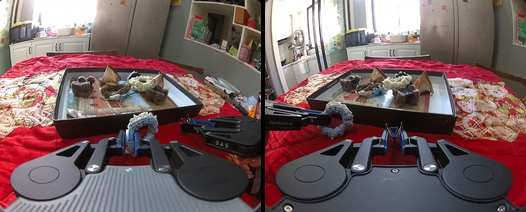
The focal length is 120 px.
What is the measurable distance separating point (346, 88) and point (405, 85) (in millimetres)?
169

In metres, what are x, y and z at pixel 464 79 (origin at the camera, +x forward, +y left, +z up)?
(0.360, -0.237, 0.077)

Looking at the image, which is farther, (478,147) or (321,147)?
(321,147)

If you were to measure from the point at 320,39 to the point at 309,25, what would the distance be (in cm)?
218.1

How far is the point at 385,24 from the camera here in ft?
6.518

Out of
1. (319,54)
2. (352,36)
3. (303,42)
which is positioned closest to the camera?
(319,54)

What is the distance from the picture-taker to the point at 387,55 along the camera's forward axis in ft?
5.981

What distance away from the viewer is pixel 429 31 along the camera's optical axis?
3.784 feet

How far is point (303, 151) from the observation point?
0.510 ft

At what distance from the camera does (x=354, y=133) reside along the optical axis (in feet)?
0.654

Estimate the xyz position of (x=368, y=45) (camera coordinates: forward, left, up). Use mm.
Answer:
(1822, 437, 949)

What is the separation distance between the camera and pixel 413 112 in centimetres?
17.2

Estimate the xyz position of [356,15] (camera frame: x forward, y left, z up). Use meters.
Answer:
(1.923, 0.793, 1.800)

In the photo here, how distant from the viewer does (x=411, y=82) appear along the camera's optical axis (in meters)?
0.279

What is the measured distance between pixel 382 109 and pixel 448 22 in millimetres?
1364

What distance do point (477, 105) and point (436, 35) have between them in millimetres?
1222

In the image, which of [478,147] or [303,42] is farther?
[303,42]

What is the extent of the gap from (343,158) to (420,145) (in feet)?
0.174

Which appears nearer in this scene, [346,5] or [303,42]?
[346,5]

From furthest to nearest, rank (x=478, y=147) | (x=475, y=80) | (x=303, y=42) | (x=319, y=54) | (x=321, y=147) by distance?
1. (x=303, y=42)
2. (x=319, y=54)
3. (x=475, y=80)
4. (x=321, y=147)
5. (x=478, y=147)

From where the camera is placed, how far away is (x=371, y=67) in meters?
0.541

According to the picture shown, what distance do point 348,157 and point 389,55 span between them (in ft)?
6.263

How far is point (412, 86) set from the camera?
0.260m
